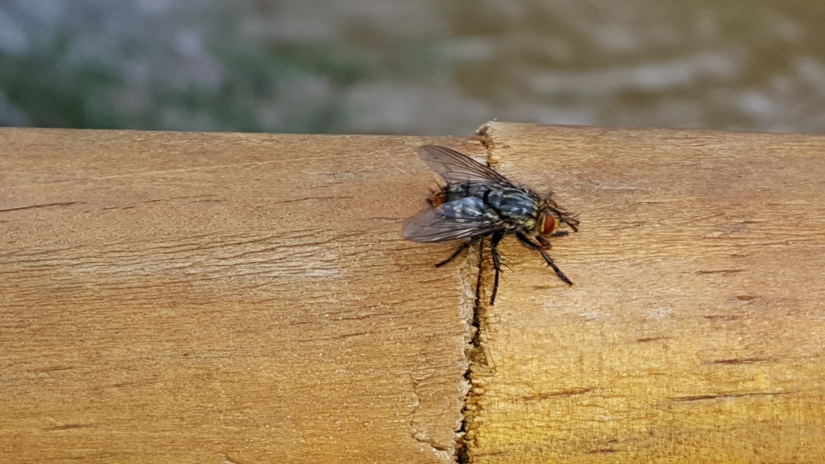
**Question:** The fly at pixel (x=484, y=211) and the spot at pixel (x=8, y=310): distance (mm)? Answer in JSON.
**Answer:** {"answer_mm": 38}

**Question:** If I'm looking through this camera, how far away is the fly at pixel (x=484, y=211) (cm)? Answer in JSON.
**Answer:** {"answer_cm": 9.3}

